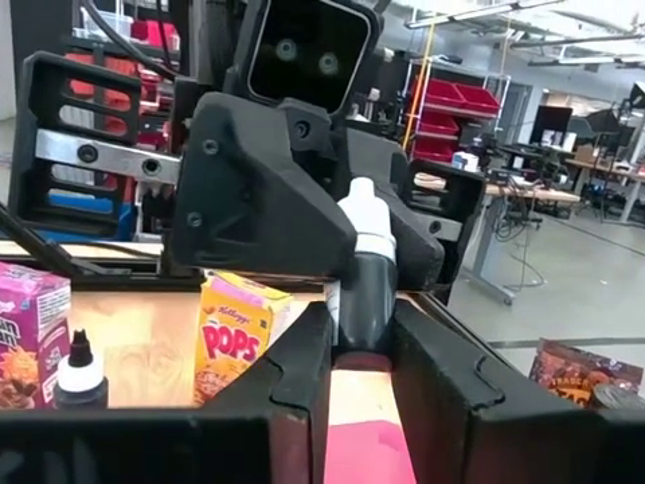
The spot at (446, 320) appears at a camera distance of 0.63 m.
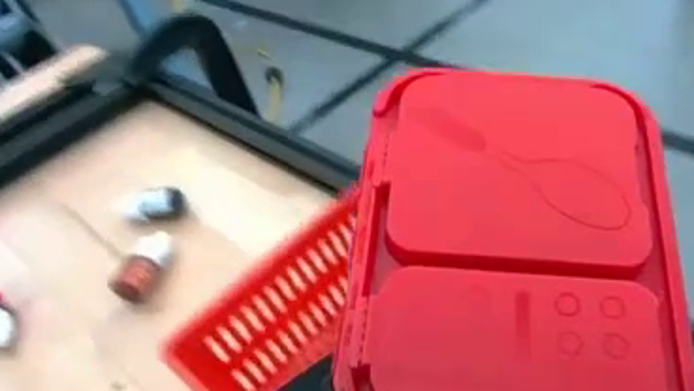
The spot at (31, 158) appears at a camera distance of 0.54 m.
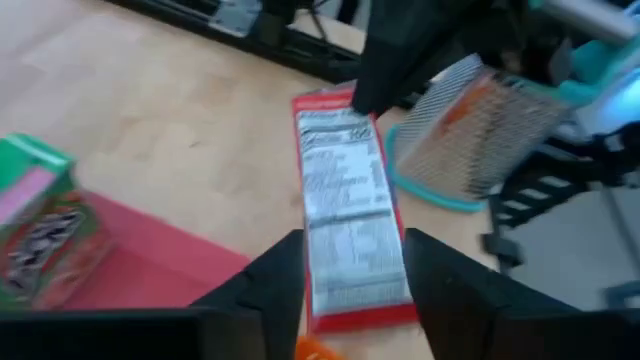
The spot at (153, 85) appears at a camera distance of 0.39 m.
